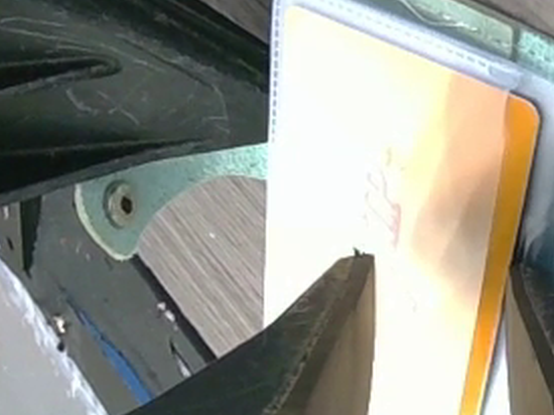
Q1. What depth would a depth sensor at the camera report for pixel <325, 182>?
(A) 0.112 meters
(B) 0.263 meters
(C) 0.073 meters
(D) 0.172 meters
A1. (D) 0.172 meters

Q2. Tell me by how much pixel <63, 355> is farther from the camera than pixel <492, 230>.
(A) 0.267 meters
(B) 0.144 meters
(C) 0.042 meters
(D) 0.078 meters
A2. (A) 0.267 meters

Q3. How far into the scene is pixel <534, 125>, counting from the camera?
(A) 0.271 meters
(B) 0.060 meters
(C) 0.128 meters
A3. (C) 0.128 meters

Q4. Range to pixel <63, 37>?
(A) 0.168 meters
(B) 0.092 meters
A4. (A) 0.168 meters

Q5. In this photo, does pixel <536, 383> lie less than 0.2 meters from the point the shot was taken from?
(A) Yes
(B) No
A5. (A) Yes

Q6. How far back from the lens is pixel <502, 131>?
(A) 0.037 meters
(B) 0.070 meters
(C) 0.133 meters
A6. (C) 0.133 meters

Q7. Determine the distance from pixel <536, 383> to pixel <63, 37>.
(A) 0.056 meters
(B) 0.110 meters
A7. (B) 0.110 meters

